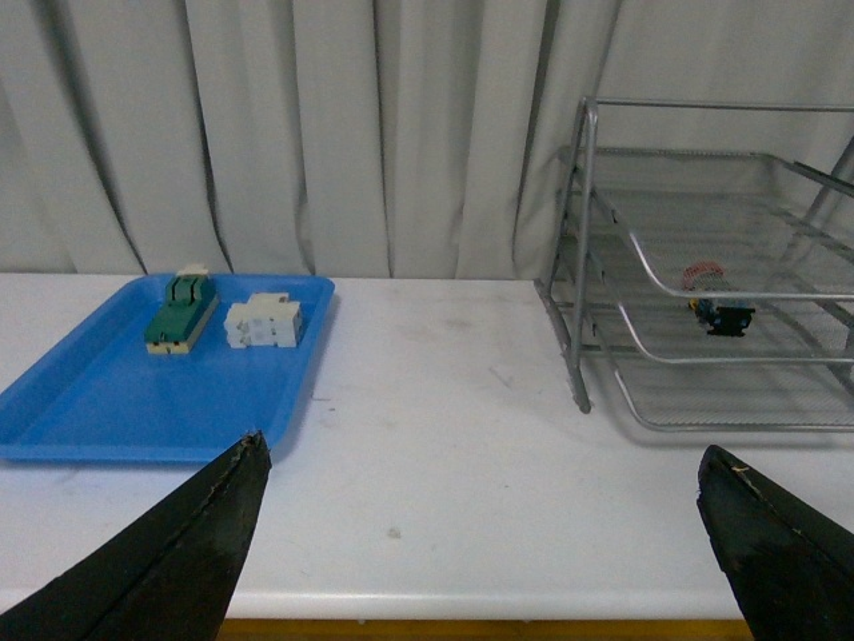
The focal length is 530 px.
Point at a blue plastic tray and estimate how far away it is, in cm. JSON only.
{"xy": [99, 399], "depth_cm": 51.7}
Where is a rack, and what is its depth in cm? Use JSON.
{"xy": [647, 267], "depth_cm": 38.5}
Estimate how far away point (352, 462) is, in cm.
45.4
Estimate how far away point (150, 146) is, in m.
0.639
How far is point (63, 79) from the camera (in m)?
0.597
